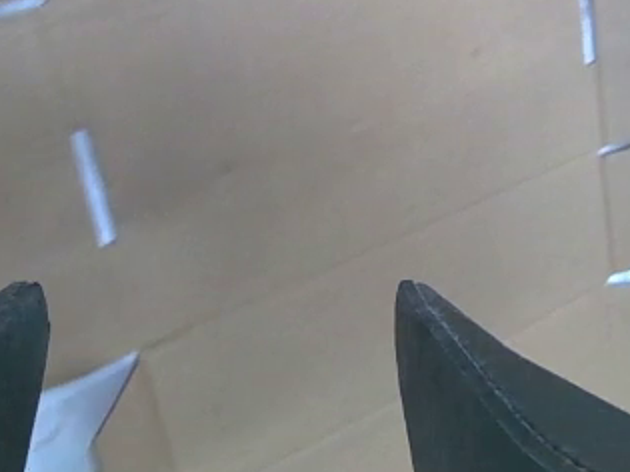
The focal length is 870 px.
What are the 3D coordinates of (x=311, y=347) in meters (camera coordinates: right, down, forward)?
(-0.002, 0.032, 0.255)

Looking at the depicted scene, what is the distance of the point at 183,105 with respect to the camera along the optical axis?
21.6 centimetres

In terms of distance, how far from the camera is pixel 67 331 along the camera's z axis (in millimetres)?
212

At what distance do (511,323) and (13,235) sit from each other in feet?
0.567

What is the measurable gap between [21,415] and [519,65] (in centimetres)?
20.0

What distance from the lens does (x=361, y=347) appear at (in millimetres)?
266

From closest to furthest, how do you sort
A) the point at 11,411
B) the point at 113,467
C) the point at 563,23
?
the point at 11,411
the point at 113,467
the point at 563,23

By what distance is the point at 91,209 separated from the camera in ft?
0.685

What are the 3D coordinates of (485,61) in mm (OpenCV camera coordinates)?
(52, -54, 268)

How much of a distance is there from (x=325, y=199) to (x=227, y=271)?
3.5 centimetres

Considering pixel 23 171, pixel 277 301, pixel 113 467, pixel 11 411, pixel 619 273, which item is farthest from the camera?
pixel 619 273

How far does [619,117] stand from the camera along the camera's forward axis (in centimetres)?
30.8

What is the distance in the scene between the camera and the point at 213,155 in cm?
22.4

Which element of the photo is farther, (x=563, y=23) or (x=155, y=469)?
(x=563, y=23)

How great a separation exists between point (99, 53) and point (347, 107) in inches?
2.92

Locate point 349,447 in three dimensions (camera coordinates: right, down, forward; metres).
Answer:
(0.010, 0.065, 0.272)

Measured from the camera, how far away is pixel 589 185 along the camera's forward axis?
0.307 meters

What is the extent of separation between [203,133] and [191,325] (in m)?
0.051

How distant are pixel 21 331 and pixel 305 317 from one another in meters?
0.131

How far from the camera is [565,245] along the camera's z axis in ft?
1.006

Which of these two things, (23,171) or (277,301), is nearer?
(23,171)

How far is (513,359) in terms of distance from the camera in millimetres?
110

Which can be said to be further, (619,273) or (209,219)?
(619,273)
